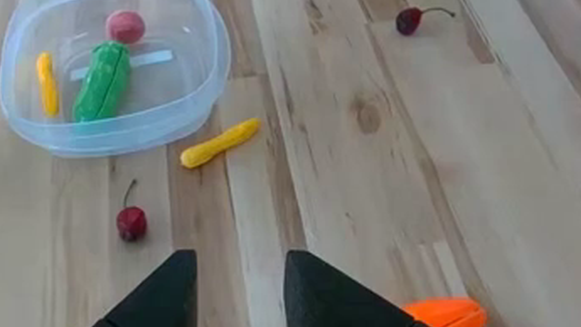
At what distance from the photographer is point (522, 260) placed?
0.364 m

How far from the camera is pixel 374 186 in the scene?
1.289 feet

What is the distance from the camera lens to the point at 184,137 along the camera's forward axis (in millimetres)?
412

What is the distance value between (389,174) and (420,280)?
0.264ft

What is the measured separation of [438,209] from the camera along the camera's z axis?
0.383 meters

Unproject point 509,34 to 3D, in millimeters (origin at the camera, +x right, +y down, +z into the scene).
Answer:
(176, -105, 484)

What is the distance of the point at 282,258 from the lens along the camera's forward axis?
14.08 inches

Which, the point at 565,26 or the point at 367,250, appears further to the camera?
the point at 565,26

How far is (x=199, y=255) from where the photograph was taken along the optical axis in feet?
1.167

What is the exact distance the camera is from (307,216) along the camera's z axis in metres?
0.376

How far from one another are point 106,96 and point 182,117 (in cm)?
7.1

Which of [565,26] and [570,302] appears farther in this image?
[565,26]

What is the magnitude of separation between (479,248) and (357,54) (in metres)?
0.186

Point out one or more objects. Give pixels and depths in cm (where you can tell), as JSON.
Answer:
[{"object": "small cherry", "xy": [133, 219], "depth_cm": 35.3}, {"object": "clear tupperware", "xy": [113, 61]}, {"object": "yellow strip", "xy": [218, 142], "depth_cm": 39.8}]

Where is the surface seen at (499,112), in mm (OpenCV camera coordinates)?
(152, -37, 435)

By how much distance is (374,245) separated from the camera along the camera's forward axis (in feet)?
1.200

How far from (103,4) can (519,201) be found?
1.281 feet

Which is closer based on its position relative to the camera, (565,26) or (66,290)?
(66,290)
